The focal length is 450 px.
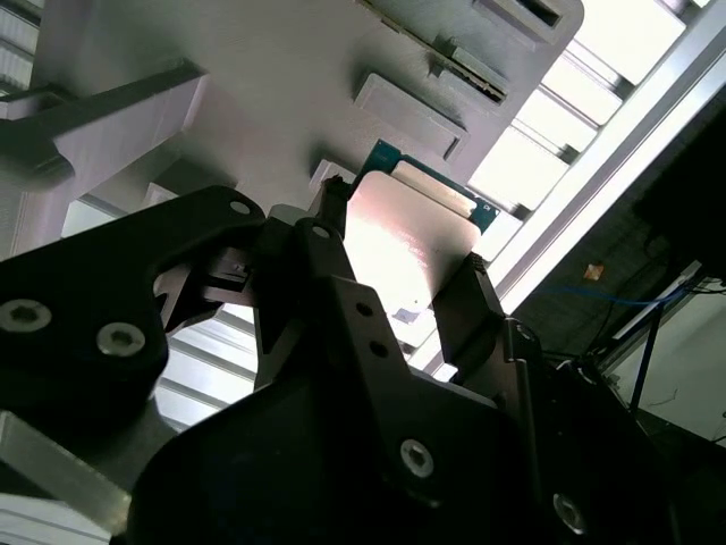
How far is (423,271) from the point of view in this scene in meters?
0.16

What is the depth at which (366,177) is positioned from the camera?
143 mm

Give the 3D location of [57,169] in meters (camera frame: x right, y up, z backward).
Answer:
(-0.074, 0.024, -0.108)

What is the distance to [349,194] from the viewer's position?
14.8 cm

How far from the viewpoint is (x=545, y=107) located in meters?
0.23

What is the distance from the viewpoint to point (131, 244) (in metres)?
0.08

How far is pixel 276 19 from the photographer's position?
0.20 metres

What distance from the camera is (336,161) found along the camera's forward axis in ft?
0.79

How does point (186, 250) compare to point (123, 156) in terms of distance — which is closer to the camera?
point (186, 250)

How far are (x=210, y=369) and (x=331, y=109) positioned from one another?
0.677 feet

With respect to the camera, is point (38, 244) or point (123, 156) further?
point (123, 156)

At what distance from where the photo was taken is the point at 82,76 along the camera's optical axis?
0.718ft

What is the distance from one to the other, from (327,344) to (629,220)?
126.3 centimetres

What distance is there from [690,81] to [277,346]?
0.25 metres

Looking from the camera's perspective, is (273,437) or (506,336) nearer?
(273,437)

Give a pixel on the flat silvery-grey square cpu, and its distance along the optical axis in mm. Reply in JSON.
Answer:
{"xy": [408, 243], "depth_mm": 152}

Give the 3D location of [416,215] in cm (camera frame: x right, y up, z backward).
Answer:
(1.8, 1.8, -14.8)

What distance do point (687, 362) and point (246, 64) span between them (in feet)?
4.69
